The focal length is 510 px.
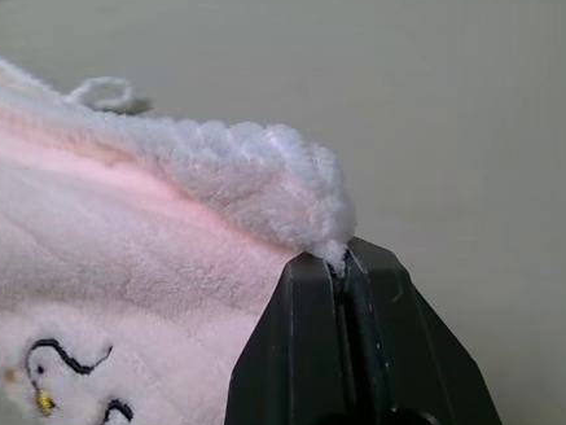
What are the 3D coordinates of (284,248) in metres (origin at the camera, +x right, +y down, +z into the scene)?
(0.000, 0.007, 0.097)

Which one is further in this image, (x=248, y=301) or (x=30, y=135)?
(x=30, y=135)

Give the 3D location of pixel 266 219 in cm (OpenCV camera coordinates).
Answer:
(-0.3, 0.1, 9.7)

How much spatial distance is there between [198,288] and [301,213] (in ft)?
0.105

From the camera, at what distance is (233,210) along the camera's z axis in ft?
0.339

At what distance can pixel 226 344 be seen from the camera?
10.5 centimetres

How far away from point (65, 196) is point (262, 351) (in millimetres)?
94

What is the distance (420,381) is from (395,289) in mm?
15

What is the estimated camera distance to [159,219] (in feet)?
0.392

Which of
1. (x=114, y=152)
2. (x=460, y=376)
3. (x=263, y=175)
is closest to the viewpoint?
(x=460, y=376)

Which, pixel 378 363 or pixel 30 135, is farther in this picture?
pixel 30 135

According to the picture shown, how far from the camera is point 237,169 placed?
3.92 inches

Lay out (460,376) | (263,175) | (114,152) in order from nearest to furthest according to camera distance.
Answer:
(460,376) → (263,175) → (114,152)

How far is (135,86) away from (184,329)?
233mm

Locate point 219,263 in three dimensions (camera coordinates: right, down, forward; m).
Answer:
(-0.013, 0.011, 0.108)

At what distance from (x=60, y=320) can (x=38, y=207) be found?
0.032 metres

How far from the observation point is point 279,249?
99 mm

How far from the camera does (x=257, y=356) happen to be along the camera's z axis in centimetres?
6.7

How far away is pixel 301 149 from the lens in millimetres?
95

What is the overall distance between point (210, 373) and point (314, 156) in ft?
0.161

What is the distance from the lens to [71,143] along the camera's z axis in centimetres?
15.0

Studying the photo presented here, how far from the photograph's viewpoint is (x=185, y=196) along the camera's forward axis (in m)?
0.118

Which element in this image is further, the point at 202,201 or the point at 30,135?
the point at 30,135
